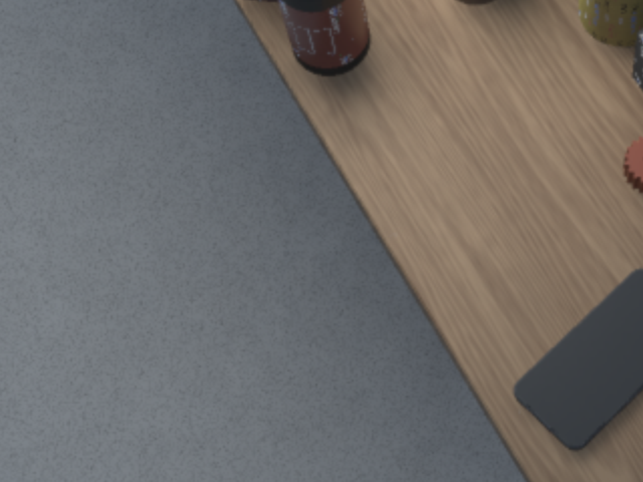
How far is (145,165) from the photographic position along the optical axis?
2.114 metres

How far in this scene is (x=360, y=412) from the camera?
1.936m

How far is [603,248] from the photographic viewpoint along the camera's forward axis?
1.196 m

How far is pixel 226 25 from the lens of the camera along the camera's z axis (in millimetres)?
2186

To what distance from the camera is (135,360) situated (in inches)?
78.88

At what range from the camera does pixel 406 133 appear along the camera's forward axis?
4.126ft

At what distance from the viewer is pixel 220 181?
2.090 metres

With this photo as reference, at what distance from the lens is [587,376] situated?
114.9 cm

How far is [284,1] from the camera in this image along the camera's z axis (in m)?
1.194
